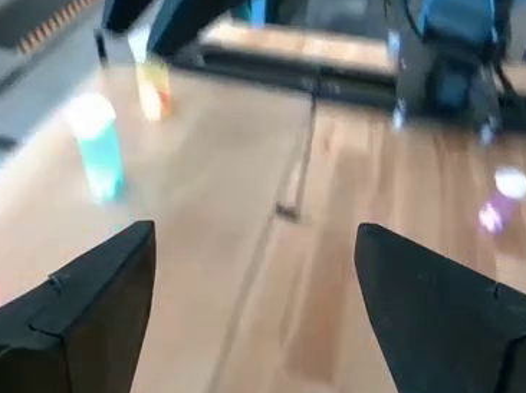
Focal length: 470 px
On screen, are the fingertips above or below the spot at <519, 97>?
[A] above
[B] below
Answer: B
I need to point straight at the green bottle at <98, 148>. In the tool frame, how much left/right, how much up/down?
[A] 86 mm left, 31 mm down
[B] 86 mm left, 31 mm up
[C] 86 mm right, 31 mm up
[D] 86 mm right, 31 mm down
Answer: A
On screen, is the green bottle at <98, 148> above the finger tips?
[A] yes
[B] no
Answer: A
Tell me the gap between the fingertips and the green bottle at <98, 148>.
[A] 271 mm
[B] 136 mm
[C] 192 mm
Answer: C
